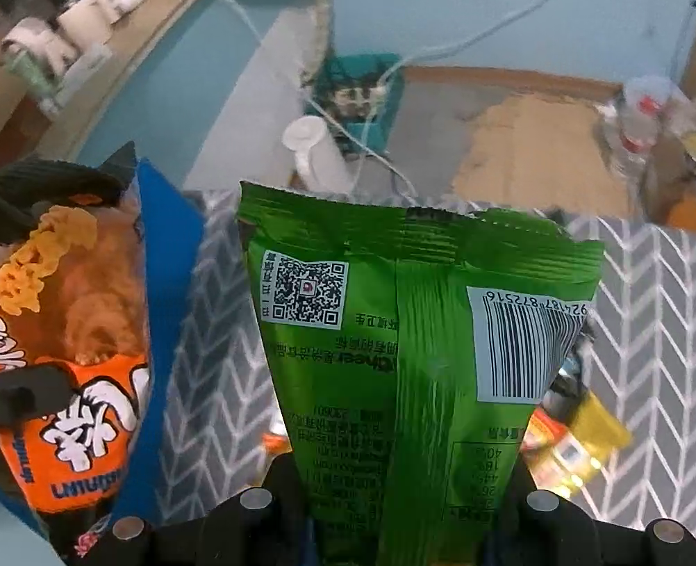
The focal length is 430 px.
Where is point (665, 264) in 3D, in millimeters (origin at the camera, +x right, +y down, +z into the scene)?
(237, -18, 259)

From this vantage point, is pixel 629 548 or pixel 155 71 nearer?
pixel 629 548

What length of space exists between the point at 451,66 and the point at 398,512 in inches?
56.40

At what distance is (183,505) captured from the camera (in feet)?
0.971

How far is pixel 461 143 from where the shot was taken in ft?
3.930

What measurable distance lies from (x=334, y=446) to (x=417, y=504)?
0.74 inches

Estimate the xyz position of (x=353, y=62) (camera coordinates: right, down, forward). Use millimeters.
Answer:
(0, -743, 1310)

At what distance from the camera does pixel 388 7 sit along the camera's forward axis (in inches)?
43.47

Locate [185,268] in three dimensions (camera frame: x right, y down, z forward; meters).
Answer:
(-0.148, -0.014, 0.372)

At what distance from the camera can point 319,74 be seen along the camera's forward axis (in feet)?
4.048

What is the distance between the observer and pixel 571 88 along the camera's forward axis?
1.140m

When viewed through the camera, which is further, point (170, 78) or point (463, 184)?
point (463, 184)

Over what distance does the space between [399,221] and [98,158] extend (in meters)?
0.708

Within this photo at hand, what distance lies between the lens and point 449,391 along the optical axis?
0.069 meters

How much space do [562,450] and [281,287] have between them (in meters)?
0.213

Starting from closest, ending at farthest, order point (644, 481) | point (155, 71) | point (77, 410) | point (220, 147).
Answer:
point (77, 410)
point (644, 481)
point (155, 71)
point (220, 147)

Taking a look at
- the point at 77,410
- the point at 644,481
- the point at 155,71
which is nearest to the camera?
the point at 77,410

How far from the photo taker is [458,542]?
2.78 inches

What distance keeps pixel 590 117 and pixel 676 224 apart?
507mm

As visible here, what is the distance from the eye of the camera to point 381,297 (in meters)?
0.075

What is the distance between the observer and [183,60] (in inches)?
29.80

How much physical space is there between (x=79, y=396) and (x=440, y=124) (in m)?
1.295

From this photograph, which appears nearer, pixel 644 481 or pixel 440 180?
pixel 644 481
